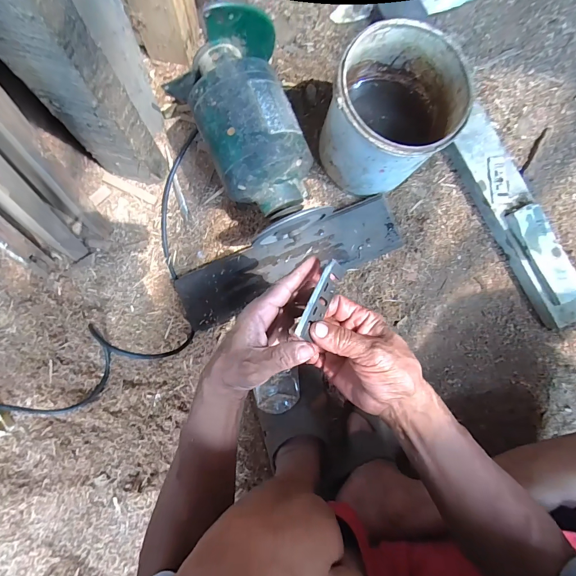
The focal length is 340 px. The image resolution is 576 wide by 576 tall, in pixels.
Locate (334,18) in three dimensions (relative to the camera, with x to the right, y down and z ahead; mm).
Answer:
(86, -502, 616)

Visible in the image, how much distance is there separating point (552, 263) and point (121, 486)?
2.661 ft

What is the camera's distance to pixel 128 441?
57.7 centimetres

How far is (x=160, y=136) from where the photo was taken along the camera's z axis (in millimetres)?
598

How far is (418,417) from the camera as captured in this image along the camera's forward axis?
31.8cm

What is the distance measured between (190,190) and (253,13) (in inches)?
11.06

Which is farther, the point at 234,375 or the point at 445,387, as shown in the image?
the point at 445,387

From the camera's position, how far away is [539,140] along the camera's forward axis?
24.28 inches

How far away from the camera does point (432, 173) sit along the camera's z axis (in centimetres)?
60.3

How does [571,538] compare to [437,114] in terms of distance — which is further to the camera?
[437,114]

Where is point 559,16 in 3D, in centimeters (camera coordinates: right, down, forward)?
(53.3, -53.3, 63.4)

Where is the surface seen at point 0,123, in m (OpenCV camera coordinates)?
(-0.277, -0.159, 0.330)

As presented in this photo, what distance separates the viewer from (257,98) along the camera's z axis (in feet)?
1.347

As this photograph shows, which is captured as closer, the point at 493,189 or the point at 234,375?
the point at 234,375

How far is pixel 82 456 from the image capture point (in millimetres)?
565

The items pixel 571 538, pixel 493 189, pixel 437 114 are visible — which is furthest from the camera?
pixel 493 189

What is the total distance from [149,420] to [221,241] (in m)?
0.328

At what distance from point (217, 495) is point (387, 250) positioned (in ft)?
1.388

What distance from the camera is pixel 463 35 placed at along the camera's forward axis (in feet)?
2.062

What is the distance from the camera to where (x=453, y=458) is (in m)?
0.309

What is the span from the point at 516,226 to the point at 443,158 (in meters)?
0.175

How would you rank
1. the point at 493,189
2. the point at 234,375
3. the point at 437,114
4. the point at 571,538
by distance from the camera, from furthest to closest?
the point at 493,189
the point at 437,114
the point at 571,538
the point at 234,375

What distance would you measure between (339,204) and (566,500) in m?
0.509
